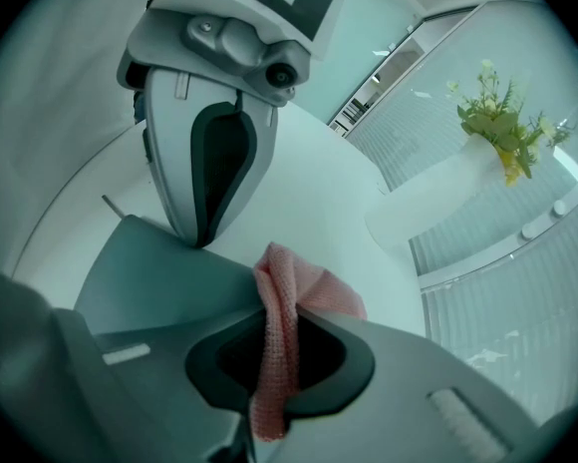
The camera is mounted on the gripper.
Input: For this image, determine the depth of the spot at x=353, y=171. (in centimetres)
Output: 35.8 centimetres from the camera.
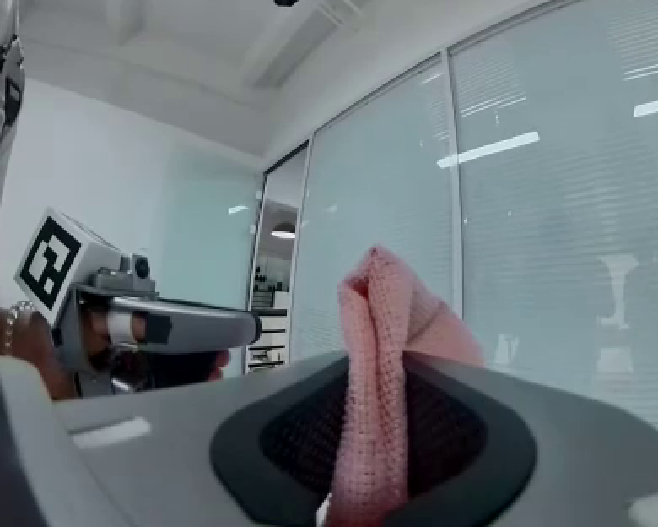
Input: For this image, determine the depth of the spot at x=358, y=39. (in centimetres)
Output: 144.9 centimetres from the camera.
